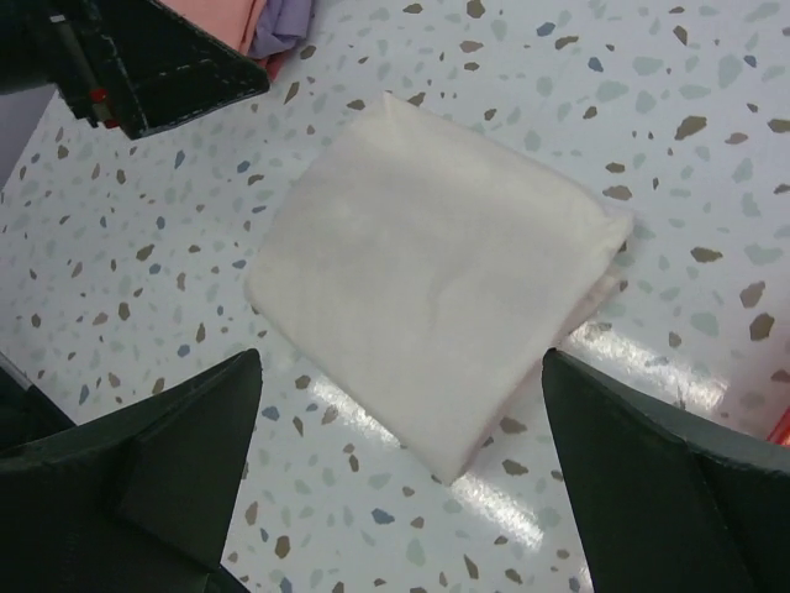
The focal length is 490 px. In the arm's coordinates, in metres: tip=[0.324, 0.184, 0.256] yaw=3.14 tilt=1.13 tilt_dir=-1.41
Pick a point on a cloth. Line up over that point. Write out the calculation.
Cloth: at (428, 258)
Where the gripper would land: (501, 392)
Error right in the picture ≈ -0.054 m
Error up in the picture ≈ 0.107 m
Picture right, in the arm's axes = (cos(yaw), sin(yaw)) = (cos(3.14), sin(3.14)) = (-1.000, 0.002)
Picture up, in the arm's axes = (-sin(yaw), cos(yaw)) = (-0.002, -1.000)
Move = error right · picture right + error up · picture up = -0.054 · (-1.000, 0.002) + 0.107 · (-0.002, -1.000) = (0.054, -0.107) m
New position = tip + move = (0.324, 0.184) + (0.054, -0.107) = (0.378, 0.077) m
Distance to move = √(0.054² + (-0.107)²) = 0.120 m
Lined up before moving (within 0.02 m)? 0.120 ≥ 0.02, so no
